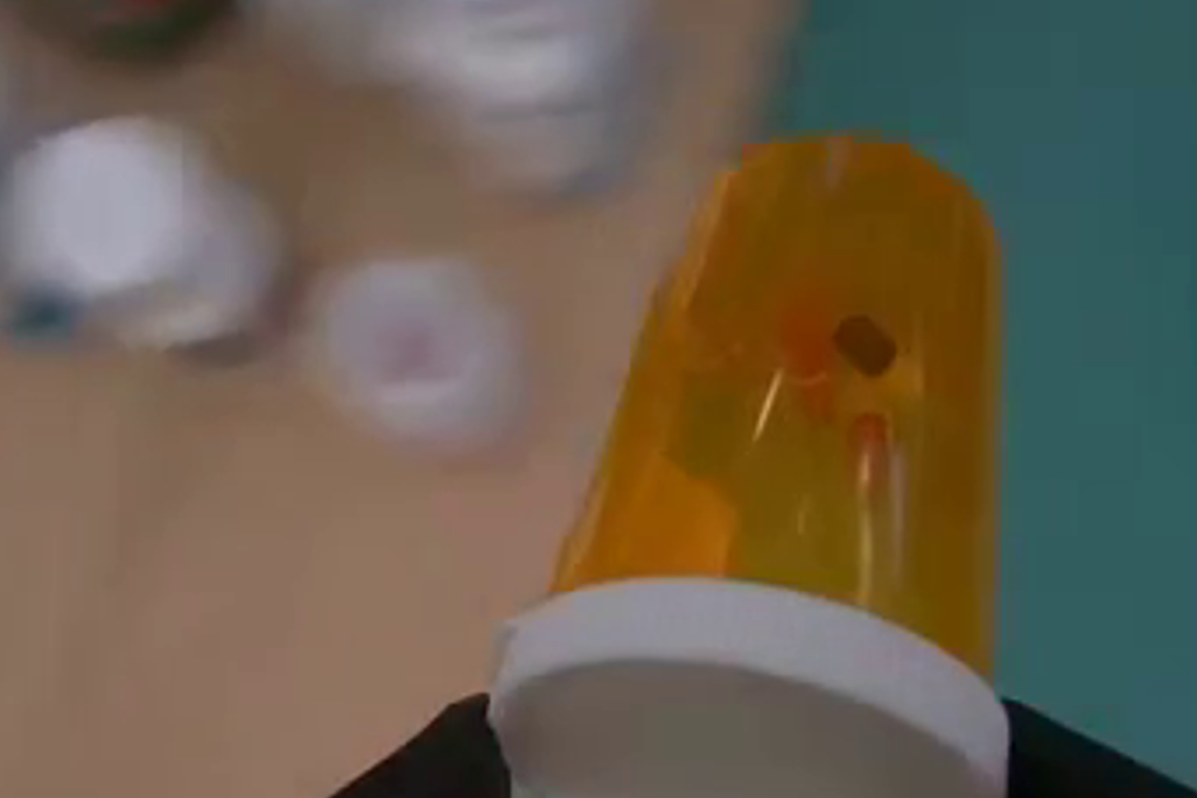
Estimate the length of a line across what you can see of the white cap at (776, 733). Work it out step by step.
Physical size ~ 4.1 cm
Opposite edges: (494, 686), (1005, 772)
Size in the image = sqrt((1005 - 494)**2 + (772 - 686)**2) = 518 px
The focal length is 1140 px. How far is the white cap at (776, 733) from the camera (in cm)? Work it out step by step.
Depth = focal length * physical size / size in the image = 1140 * 4.1 / 518 = 9.0 cm
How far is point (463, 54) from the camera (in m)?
0.218
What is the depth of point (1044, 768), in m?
0.089
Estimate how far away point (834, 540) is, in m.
0.088
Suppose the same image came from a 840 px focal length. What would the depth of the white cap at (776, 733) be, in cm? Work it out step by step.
Depth = focal length * physical size / size in the image = 840 * 4.1 / 518 = 6.6 cm
